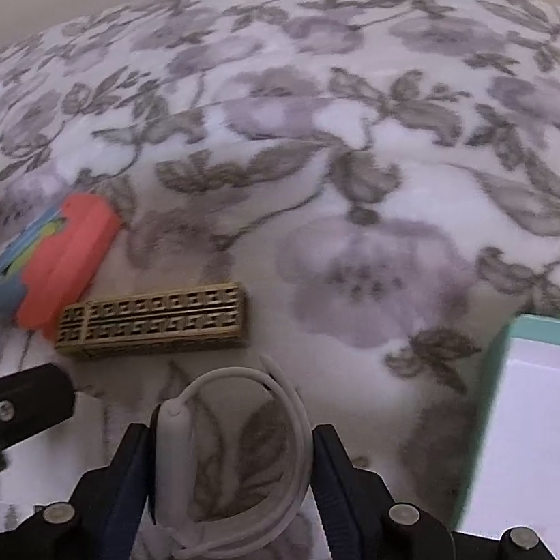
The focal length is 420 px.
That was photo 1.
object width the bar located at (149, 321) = 2 cm
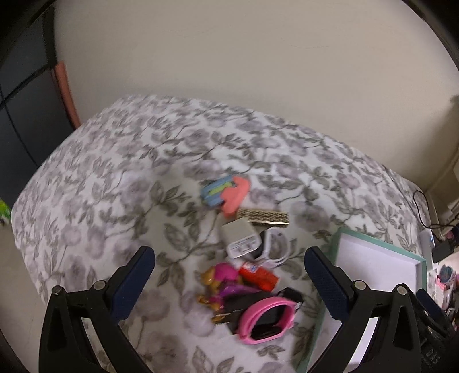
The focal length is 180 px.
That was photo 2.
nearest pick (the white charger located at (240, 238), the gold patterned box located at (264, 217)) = the white charger
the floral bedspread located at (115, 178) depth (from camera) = 31 cm
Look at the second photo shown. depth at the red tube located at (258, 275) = 20 cm
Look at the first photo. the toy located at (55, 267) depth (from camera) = 17 cm
